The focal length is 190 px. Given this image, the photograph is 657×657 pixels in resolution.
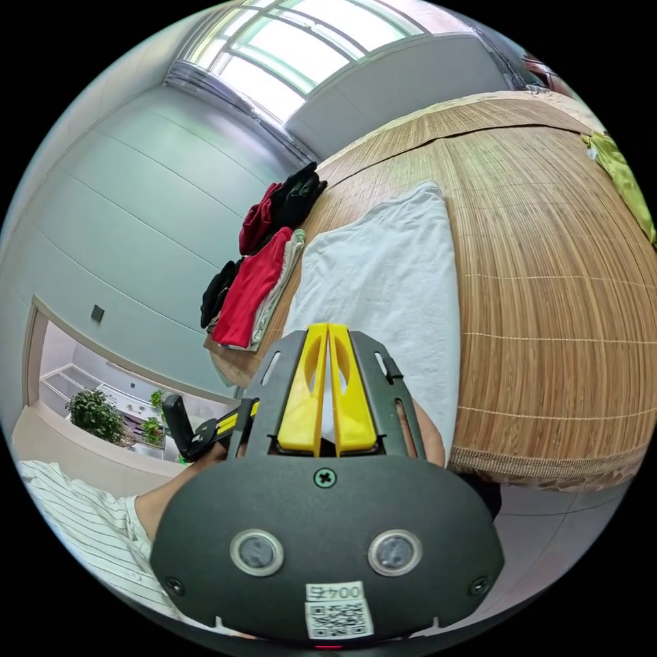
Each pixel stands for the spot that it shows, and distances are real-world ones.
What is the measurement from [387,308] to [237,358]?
1.832 feet

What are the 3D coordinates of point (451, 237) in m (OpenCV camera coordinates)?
(0.193, -0.155, 0.247)

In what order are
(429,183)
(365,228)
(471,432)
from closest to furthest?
(471,432)
(429,183)
(365,228)

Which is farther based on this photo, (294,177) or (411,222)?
(294,177)

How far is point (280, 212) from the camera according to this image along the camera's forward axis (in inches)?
31.57

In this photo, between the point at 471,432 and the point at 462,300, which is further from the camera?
the point at 462,300

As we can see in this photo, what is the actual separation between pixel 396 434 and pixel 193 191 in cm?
252.5

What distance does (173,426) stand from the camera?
0.301 meters

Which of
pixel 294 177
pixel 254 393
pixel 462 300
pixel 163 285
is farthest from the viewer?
pixel 163 285

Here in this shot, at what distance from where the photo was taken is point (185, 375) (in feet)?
5.249

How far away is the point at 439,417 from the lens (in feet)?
0.533

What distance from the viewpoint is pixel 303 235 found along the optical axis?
0.679 m

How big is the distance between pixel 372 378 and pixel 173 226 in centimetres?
229.2

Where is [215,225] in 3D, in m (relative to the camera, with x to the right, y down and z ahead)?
(-1.216, -1.168, 1.654)

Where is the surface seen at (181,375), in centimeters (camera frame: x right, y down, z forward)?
(-149.0, 40.2, 156.6)

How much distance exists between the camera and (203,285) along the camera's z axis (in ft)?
5.476

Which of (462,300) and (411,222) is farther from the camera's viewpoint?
(411,222)

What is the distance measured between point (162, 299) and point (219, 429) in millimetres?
1788

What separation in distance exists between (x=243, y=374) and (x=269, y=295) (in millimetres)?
265

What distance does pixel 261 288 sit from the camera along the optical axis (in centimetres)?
60.6

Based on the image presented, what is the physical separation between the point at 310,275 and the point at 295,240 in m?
0.300

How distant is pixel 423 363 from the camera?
0.200 metres

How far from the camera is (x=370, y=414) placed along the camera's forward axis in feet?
0.228
